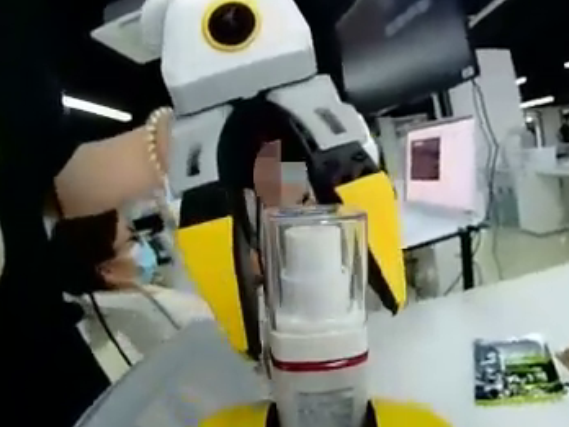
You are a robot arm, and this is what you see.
- If I drew a straight line from the spot at <283, 26> to the spot at <288, 368>, how long would it be?
A. 9 centimetres B. 15 centimetres
- B.
- Range to the spot at <195, 149>?
A. 15 centimetres B. 11 centimetres C. 22 centimetres D. 31 centimetres
- A.
- Distance between the green sachet @ <512, 367> and the pump bottle @ <319, 355> please
A. 29 centimetres B. 43 centimetres C. 19 centimetres
- B.
- need distance the spot at <535, 162> to the spot at <540, 170>
A. 12 centimetres B. 8 centimetres C. 19 centimetres D. 28 centimetres
- C.
- what is distance between the spot at <195, 149> and the spot at <561, 267>
A. 28 centimetres B. 40 centimetres C. 84 centimetres D. 58 centimetres
- C.
- Camera distance of the pump bottle @ <319, 355>?
A. 9 centimetres B. 1 centimetre C. 4 centimetres D. 2 centimetres
- A.
- Distance of the spot at <329, 2> from the lens?
A. 480 centimetres B. 806 centimetres C. 286 centimetres D. 170 centimetres
- C.
- Tell me which of the spot at <561, 267> and the green sachet @ <512, 367> is more distant from the lens.
A. the green sachet @ <512, 367> B. the spot at <561, 267>
- B.
